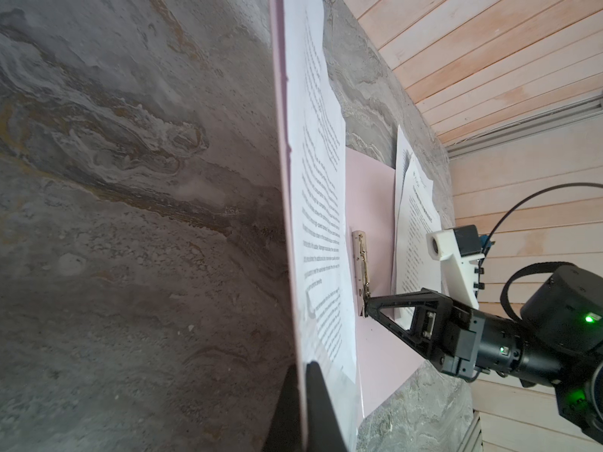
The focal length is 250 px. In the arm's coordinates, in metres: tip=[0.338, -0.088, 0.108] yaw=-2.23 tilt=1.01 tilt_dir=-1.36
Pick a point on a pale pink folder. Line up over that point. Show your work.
Pale pink folder: pixel (389, 361)
Spot straight below the gripper: (188, 347)
Gap right in the picture: about 0.283 m
Gap up in the picture: about -0.052 m
Picture right, in the arm's axes = (cos(yaw), sin(yaw)) = (cos(-2.23), sin(-2.23)) = (-0.612, -0.790)
Picture up, in the arm's axes = (-sin(yaw), cos(yaw)) = (0.790, -0.612)
Move = gap right * picture right + gap up * picture up = 0.283 * (-0.612, -0.790) + (-0.052) * (0.790, -0.612) = (-0.214, -0.192) m
New position = tip + move = (0.338, -0.088) + (-0.214, -0.192) = (0.124, -0.280) m
Distance to move = sqrt((-0.214)^2 + (-0.192)^2) = 0.288 m
Lined up before the move (within 0.02 m)? 0.288 >= 0.02, so no
